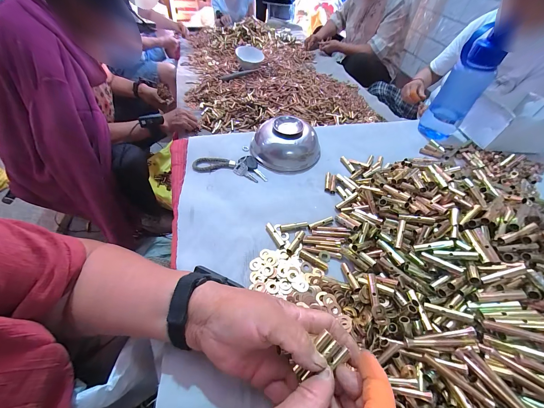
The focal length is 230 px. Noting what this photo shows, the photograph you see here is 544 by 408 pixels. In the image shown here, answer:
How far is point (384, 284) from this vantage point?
0.286m

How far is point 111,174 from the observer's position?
717 millimetres

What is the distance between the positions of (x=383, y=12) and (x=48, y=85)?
1.725 metres

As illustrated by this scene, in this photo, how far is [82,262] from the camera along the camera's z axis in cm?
26.7

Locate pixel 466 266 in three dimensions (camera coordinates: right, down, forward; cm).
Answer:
(23.6, 7.5, 27.9)

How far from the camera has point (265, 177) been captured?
432mm

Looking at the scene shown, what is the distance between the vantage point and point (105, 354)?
30.4cm

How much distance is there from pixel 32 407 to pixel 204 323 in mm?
164

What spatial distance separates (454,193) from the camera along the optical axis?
321 mm

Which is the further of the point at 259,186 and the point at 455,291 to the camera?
the point at 259,186

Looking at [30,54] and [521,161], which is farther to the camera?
[30,54]

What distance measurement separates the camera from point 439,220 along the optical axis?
31.5cm

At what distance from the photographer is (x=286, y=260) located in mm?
326

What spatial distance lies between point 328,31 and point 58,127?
1.809 meters

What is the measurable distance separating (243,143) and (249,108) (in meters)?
0.475

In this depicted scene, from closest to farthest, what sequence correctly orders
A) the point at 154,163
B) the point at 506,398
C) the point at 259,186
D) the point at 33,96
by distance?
the point at 506,398
the point at 259,186
the point at 33,96
the point at 154,163

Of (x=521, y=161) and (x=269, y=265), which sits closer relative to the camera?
(x=269, y=265)

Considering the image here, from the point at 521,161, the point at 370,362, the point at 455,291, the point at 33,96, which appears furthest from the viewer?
the point at 33,96

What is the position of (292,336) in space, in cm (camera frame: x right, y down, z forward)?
(1.7, 10.6, 18.5)

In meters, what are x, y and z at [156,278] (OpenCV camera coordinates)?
(-0.123, 0.080, 0.247)

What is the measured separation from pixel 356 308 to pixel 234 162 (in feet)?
1.006

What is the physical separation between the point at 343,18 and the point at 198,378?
2230 mm

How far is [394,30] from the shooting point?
4.601 feet
